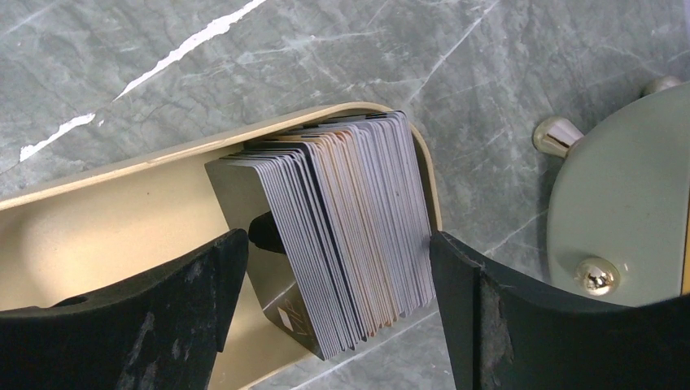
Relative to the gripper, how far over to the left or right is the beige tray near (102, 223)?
Roughly 10.2 cm left for the beige tray.

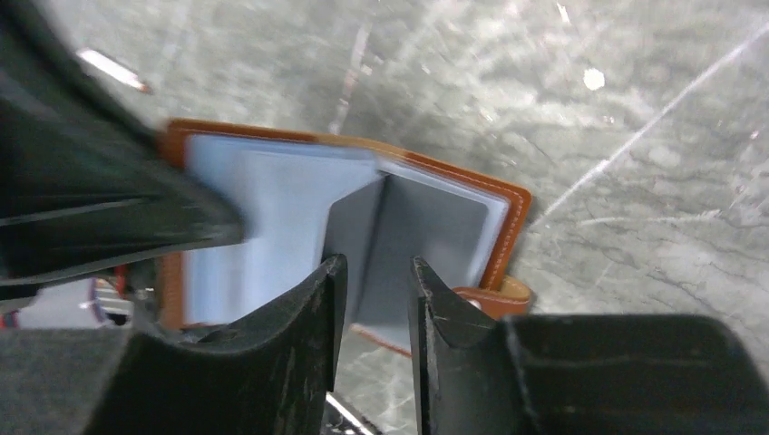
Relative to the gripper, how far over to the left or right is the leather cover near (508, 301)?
Roughly 5.7 cm right for the leather cover near (508, 301).

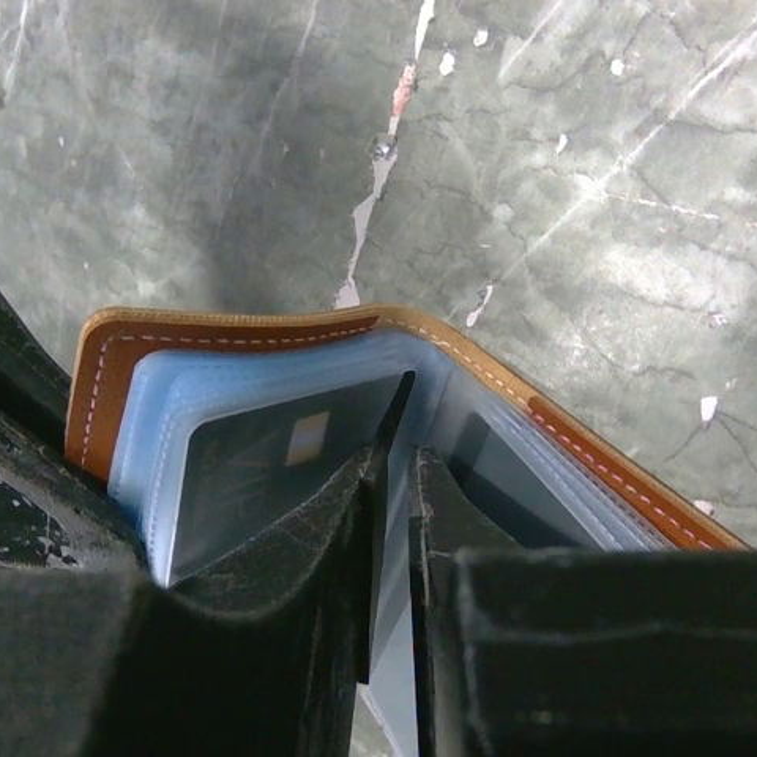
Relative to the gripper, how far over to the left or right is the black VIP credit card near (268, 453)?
Roughly 2.3 cm left for the black VIP credit card near (268, 453).

